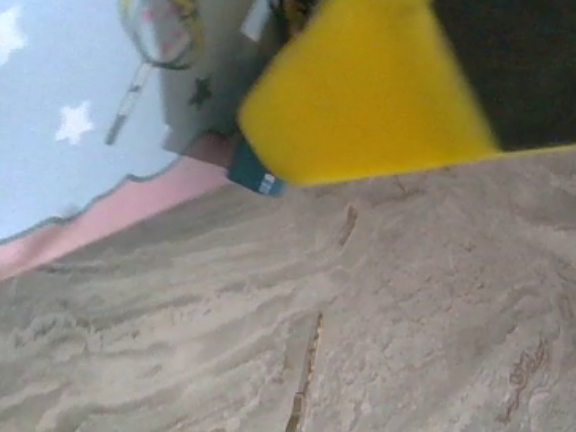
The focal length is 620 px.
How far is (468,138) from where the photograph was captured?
0.303ft

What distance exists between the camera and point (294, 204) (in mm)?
255

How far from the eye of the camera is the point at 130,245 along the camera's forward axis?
0.646 ft

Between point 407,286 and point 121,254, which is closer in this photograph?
point 121,254

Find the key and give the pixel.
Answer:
(307, 370)

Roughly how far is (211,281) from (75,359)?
0.184 ft

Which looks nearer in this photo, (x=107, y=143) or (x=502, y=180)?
(x=107, y=143)

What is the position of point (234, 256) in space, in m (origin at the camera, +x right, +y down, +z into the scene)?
(-0.019, 0.015, 0.223)

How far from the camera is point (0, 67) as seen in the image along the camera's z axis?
85 millimetres

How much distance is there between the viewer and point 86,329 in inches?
6.89

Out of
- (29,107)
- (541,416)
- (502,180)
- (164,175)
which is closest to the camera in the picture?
(29,107)

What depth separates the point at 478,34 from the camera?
9.0 cm

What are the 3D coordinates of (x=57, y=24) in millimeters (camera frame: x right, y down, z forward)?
(-32, -27, 87)

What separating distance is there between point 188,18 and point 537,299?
30.3 centimetres

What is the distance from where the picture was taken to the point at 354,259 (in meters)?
0.264

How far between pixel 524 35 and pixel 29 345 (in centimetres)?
13.9

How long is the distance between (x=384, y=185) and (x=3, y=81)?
0.234 metres

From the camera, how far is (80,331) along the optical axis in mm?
174
